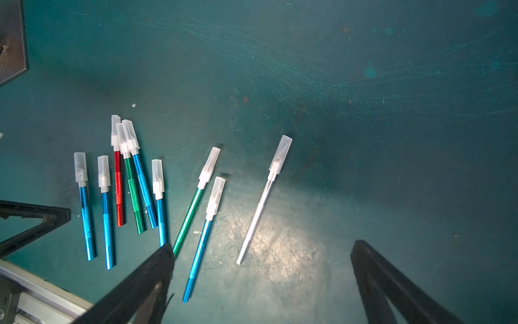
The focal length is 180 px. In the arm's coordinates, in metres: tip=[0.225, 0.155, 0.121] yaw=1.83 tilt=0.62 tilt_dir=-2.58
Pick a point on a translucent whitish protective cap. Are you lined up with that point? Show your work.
Translucent whitish protective cap: at (205, 174)
Where the gripper would land, going straight down: (280, 214)
Error right in the picture ≈ -0.090 m
Error up in the picture ≈ 0.042 m
Picture right, in the arm's axes = (cos(yaw), sin(yaw)) = (cos(1.83), sin(1.83)) = (-0.256, 0.967)
Picture up, in the arm's axes = (-sin(yaw), cos(yaw)) = (-0.967, -0.256)
Move = error right × picture right + error up × picture up = -0.090 × (-0.256, 0.967) + 0.042 × (-0.967, -0.256) = (-0.018, -0.098) m
Target = tip + move = (0.225, 0.155) + (-0.018, -0.098) = (0.207, 0.057) m
Distance to move = √((-0.018)² + (-0.098)²) = 0.100 m
Lined up (within 0.02 m)? 0.100 ≥ 0.02, so no
